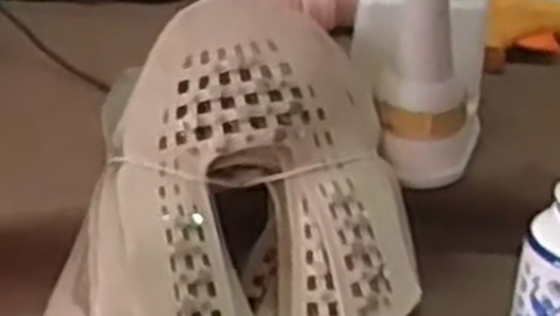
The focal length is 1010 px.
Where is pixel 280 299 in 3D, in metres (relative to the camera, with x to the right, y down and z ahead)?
(0.000, 0.096, 0.681)

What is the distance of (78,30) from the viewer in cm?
95.4

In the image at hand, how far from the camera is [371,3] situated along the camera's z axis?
76.6 cm

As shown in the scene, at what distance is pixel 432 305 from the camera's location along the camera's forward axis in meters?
0.735

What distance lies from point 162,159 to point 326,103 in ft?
0.390

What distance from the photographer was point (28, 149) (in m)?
0.746

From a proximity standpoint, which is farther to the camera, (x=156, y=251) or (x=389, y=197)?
(x=389, y=197)

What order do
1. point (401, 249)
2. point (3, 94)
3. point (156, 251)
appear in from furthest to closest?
point (3, 94) > point (401, 249) > point (156, 251)

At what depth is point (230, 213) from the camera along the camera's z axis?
85.9 centimetres

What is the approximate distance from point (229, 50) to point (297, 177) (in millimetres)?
97

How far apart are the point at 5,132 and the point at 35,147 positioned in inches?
1.39

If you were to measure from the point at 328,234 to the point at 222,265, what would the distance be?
0.077 m

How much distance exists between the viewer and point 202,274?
0.637m

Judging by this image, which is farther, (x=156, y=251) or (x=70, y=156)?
(x=70, y=156)

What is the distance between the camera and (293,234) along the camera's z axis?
690mm

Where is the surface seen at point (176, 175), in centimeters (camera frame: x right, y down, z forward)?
(-6.8, 1.2, 67.3)

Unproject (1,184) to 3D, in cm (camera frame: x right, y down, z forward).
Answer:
(-19.6, 1.9, 71.6)

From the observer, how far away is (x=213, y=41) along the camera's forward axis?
67.9 centimetres

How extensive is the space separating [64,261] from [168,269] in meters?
0.097

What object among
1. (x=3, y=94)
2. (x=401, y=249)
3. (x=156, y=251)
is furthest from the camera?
(x=3, y=94)

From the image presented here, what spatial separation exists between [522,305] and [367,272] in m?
0.111

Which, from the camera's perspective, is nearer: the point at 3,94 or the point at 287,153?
the point at 287,153

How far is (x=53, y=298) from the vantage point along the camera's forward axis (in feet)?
2.238
